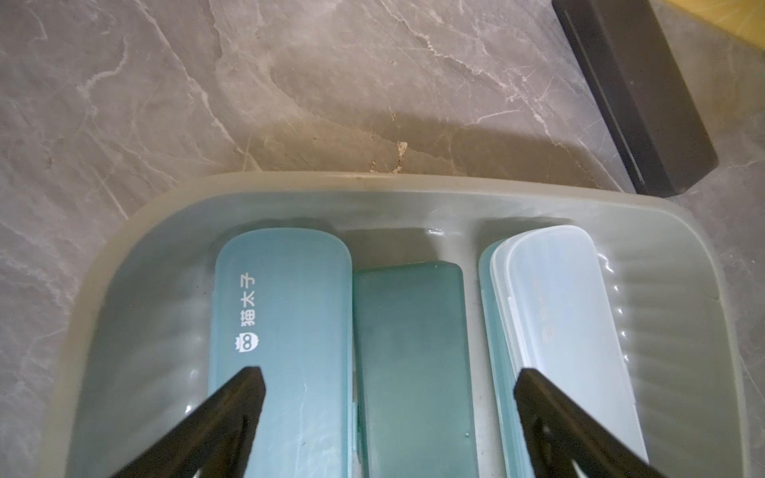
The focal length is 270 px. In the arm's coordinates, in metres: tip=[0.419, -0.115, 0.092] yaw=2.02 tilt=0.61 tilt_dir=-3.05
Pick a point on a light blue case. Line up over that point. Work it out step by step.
Light blue case: pixel (280, 326)
Where the gripper would land: (359, 335)
Gap right in the picture ~ -0.044 m
Gap up in the picture ~ 0.008 m
Picture right, in the arm's axes = (cos(yaw), sin(yaw)) = (cos(2.02), sin(2.02)) = (-0.434, 0.901)
Picture up, in the arm's axes = (-sin(yaw), cos(yaw)) = (-0.901, -0.434)
Move = gap right * picture right + gap up * picture up = -0.044 * (-0.434, 0.901) + 0.008 * (-0.901, -0.434) = (0.012, -0.043) m
Target = tip + move = (0.419, -0.115) + (0.012, -0.043) = (0.431, -0.158) m
Distance to move = sqrt(0.012**2 + (-0.043)**2) = 0.045 m
Lined up already (within 0.02 m)? 0.045 >= 0.02, so no
